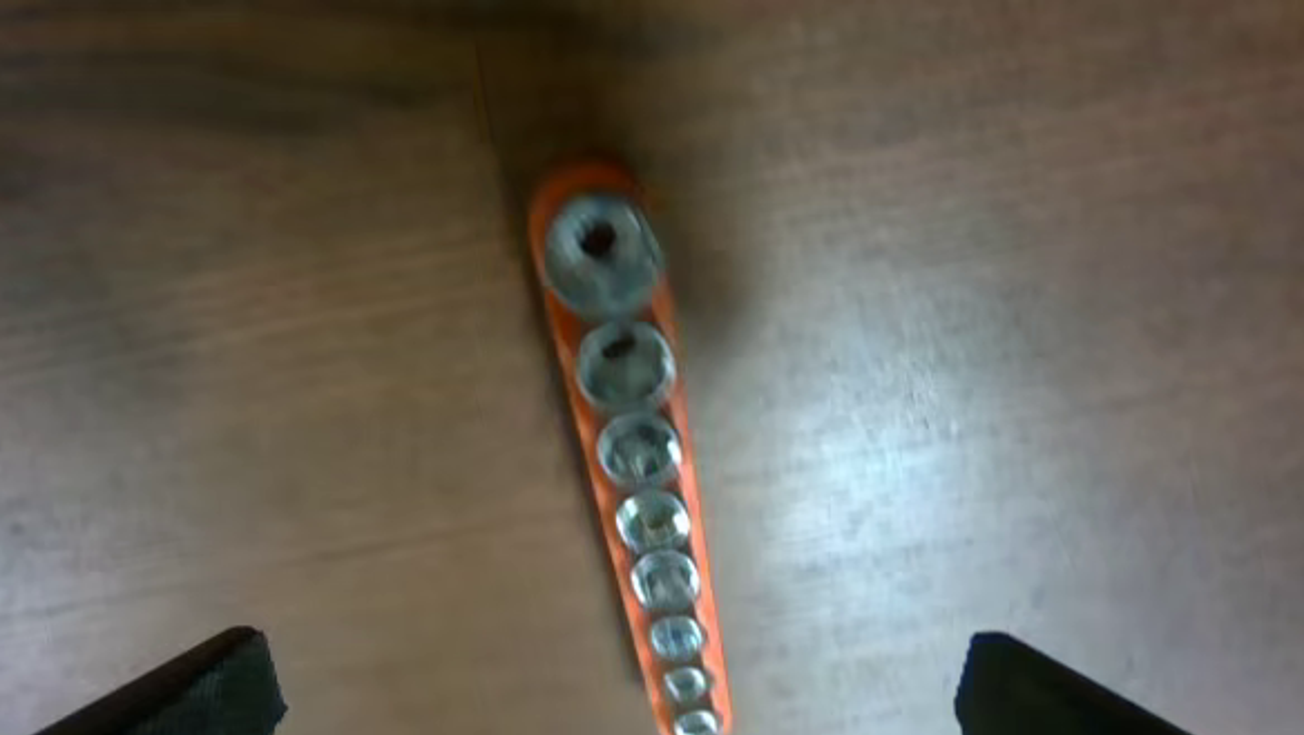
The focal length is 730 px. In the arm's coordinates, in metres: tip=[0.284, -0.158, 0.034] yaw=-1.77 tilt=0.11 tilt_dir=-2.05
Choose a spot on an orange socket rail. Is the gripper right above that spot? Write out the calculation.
Orange socket rail: pixel (599, 260)
Going straight down, the gripper lands at: (590, 528)
Offset right in the picture ≈ 0.001 m
Offset up in the picture ≈ 0.048 m
Picture right, in the arm's axes = (cos(yaw), sin(yaw)) = (cos(-1.77), sin(-1.77)) = (-0.198, -0.980)
Picture up, in the arm's axes = (-sin(yaw), cos(yaw)) = (0.980, -0.198)
Move = offset right × picture right + offset up × picture up = 0.001 × (-0.198, -0.980) + 0.048 × (0.980, -0.198) = (0.047, -0.010) m
Target = tip + move = (0.284, -0.158) + (0.047, -0.010) = (0.331, -0.168) m
Length of the move = √(0.047² + (-0.010)²) = 0.048 m
Lined up (within 0.02 m)? 0.048 ≥ 0.02, so no
